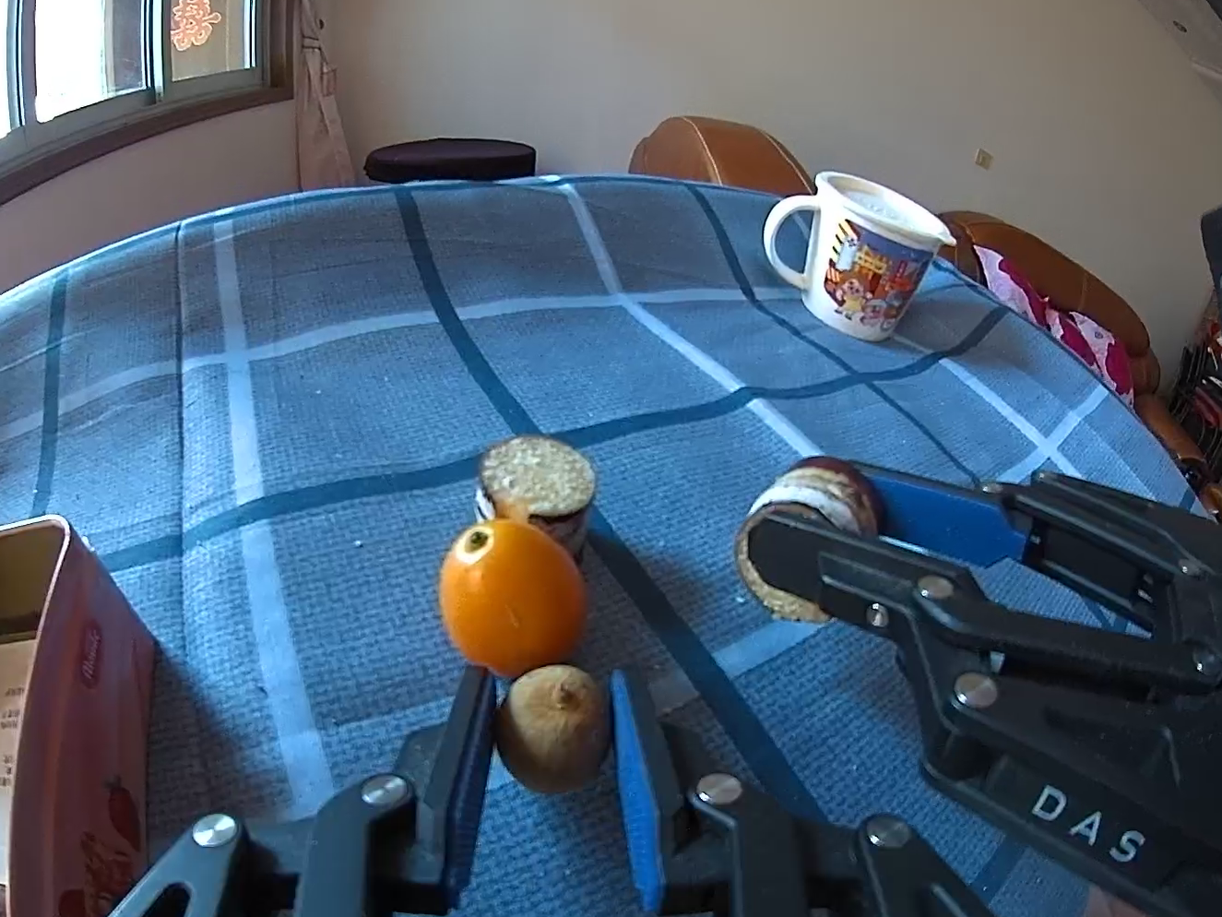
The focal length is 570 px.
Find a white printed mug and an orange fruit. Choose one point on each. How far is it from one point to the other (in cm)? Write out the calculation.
White printed mug: at (872, 244), depth ≈ 26.9 cm
Orange fruit: at (514, 598), depth ≈ 12.3 cm
Offset across the image ≈ 28.1 cm
Depth offset = 26.9 - 12.3 = 14.6 cm
Total distance = sqrt(offset across the image^2 + depth offset^2) = sqrt(28.1^2 + 14.6^2) = 31.7 cm
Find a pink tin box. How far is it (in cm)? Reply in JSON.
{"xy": [104, 772], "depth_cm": 8.8}
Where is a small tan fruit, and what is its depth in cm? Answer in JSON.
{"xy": [555, 718], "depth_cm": 10.6}
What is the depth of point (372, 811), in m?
0.07
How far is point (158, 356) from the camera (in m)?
0.20
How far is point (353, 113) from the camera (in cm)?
172.9
